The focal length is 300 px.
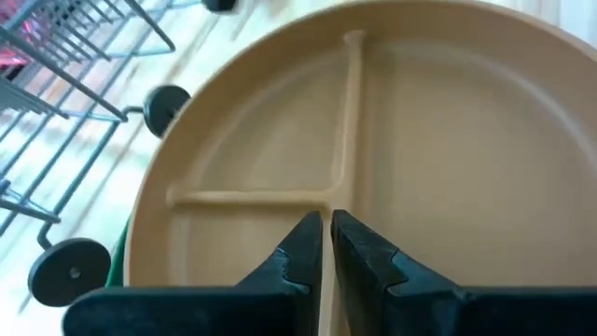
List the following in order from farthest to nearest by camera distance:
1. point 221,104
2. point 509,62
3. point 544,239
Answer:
point 221,104 → point 509,62 → point 544,239

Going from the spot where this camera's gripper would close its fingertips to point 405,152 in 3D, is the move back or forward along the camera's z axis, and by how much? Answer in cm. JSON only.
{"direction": "forward", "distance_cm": 2.0}

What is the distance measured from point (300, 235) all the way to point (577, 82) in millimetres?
113

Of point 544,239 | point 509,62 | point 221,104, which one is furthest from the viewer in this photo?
point 221,104

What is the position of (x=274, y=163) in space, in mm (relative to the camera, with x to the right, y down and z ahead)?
(-13, -3, 145)

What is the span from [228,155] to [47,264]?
13.9 cm

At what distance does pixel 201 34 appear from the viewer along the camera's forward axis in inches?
12.23

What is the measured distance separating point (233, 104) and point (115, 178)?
0.544 ft

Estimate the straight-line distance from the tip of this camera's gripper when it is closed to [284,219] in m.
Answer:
0.03

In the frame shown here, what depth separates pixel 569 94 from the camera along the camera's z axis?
0.11 metres

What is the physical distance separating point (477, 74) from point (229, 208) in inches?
4.90

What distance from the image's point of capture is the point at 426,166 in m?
0.12

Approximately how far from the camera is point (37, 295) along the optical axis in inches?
7.13

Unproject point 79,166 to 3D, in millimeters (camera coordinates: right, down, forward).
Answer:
(-209, -4, 283)

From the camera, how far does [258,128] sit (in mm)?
155

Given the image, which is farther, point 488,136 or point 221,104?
point 221,104

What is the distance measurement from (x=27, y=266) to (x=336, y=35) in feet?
0.99

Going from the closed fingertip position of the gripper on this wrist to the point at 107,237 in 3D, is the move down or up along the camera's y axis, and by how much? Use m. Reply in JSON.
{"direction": "down", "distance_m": 0.032}

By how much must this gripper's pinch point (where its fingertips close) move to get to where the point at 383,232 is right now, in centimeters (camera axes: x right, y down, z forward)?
(2.2, 0.5, 0.9)

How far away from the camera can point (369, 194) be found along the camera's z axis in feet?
0.41

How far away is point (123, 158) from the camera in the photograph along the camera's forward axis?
0.870 ft

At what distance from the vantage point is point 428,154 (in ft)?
0.42

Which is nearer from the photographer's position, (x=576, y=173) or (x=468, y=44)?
(x=576, y=173)

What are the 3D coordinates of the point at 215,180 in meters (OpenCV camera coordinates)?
(-0.042, 0.005, 0.148)

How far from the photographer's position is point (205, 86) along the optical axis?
146mm

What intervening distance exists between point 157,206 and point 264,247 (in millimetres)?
54
